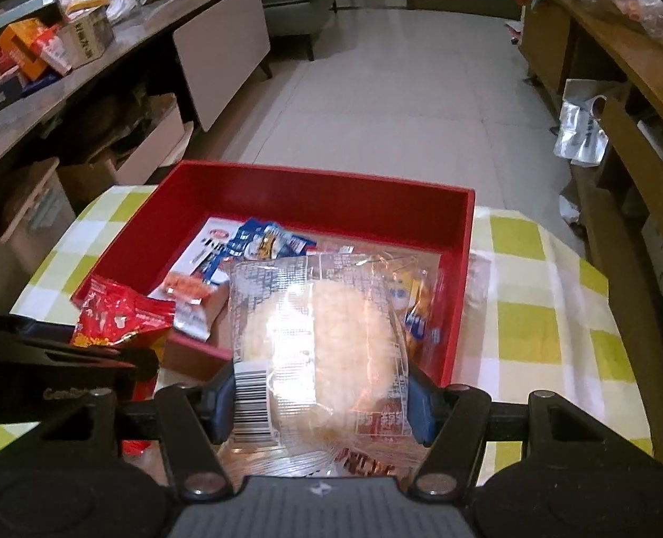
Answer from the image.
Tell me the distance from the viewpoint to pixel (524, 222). around 37.3 cm
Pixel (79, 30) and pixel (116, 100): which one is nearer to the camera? pixel (79, 30)
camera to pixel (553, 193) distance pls around 79.5 cm
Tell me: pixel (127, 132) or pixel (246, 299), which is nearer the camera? pixel (246, 299)
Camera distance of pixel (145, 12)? around 83.7 cm
